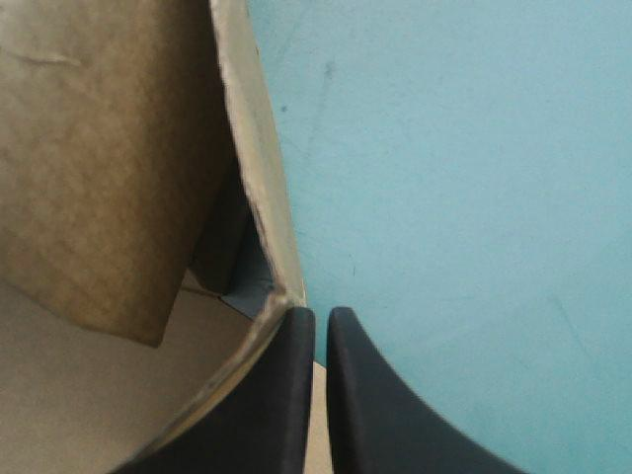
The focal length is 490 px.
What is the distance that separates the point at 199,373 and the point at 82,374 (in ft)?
0.190

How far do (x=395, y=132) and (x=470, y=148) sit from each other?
4.4 centimetres

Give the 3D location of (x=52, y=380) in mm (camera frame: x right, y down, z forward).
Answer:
(-130, 83, 245)

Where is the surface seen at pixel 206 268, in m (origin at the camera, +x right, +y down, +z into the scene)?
(-0.057, 0.028, 0.257)

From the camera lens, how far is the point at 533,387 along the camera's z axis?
0.255 metres

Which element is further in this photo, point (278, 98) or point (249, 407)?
point (278, 98)

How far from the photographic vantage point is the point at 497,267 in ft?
0.882

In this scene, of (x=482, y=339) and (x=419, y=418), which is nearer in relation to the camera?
(x=419, y=418)

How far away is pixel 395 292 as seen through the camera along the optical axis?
26.3 cm

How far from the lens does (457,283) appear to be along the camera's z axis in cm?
26.6

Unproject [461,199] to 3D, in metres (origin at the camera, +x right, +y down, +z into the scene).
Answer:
(0.083, -0.008, 0.277)

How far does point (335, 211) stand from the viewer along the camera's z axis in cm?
27.3

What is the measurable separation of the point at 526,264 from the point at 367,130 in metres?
0.116

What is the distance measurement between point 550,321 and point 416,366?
7.7 cm

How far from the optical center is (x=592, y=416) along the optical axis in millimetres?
254

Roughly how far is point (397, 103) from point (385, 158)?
3.6cm

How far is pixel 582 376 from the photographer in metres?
0.258

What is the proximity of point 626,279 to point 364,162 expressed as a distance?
158 millimetres

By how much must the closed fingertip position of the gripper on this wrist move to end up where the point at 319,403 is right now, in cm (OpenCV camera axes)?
(0.1, 6.4, 12.6)

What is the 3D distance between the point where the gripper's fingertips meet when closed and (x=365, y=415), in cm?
4.9

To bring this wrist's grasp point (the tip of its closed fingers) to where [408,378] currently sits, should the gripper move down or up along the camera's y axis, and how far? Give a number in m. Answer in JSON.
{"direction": "down", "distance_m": 0.053}

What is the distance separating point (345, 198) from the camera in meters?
0.275

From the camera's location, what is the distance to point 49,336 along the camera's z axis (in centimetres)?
25.0

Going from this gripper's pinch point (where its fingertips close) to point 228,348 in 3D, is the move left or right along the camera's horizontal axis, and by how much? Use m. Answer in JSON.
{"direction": "left", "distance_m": 0.046}
